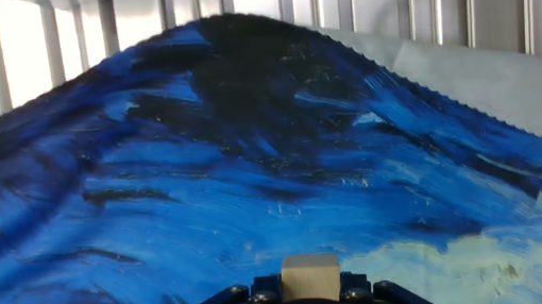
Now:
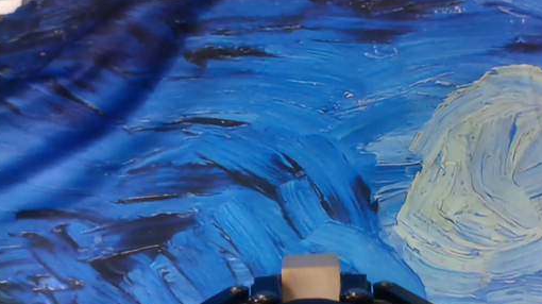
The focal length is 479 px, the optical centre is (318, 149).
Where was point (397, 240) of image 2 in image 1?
out of view
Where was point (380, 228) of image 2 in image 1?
out of view
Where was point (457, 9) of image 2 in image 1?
[364, 182]
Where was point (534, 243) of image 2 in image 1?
out of view
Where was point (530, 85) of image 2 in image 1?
[424, 264]
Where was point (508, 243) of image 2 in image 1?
out of view
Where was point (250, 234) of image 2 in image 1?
out of view
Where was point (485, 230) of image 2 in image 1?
out of view
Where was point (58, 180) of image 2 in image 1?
out of view
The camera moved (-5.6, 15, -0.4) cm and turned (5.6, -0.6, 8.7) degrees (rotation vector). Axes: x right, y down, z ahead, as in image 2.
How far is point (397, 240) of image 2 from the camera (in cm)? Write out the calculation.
Match in image 1: out of view, so can't triangulate
Estimated depth ≈ 34.7 cm
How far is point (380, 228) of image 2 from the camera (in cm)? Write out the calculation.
Match in image 1: out of view, so can't triangulate
Estimated depth ≈ 34.7 cm
